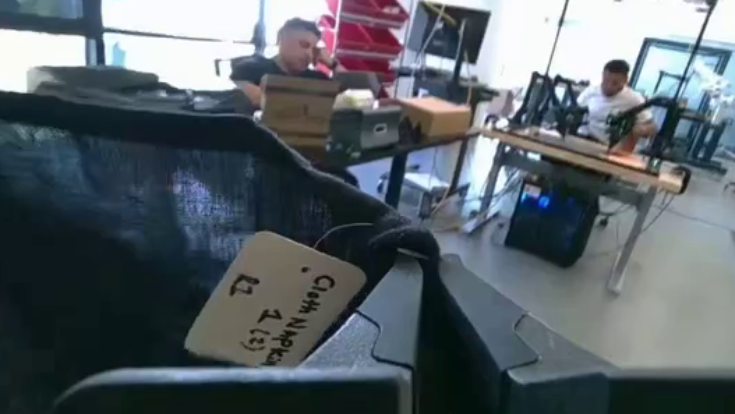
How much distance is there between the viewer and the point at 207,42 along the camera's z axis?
375.6 centimetres

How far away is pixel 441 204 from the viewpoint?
3534 millimetres

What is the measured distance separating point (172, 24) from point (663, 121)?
3.564 meters

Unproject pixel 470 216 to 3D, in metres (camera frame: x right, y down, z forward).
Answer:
(0.808, 0.075, 3.488)

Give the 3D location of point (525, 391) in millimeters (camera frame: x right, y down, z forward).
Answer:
(19, 22, 53)

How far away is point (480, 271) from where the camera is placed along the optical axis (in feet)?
9.198

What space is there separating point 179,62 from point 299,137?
2.716 meters

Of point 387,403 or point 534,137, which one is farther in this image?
point 534,137

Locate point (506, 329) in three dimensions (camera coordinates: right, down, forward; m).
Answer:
(0.021, 0.019, 0.068)

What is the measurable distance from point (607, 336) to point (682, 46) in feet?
8.280

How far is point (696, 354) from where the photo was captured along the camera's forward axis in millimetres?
2313

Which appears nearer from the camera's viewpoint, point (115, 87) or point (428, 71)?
point (115, 87)

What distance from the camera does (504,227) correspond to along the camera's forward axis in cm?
338.8

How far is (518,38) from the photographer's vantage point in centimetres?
413.9

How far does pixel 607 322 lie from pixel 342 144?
1947 millimetres

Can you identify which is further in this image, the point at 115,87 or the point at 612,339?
the point at 612,339

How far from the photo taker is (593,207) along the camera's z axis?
2.997 metres

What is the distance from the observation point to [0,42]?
2770mm

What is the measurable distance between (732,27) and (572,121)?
2731 mm

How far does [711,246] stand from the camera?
152.48 inches

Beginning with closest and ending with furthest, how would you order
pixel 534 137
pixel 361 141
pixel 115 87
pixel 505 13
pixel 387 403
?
pixel 387 403 < pixel 115 87 < pixel 361 141 < pixel 534 137 < pixel 505 13

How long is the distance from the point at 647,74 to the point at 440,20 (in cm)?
184.9

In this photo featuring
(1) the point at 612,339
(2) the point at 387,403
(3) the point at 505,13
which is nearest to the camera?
(2) the point at 387,403
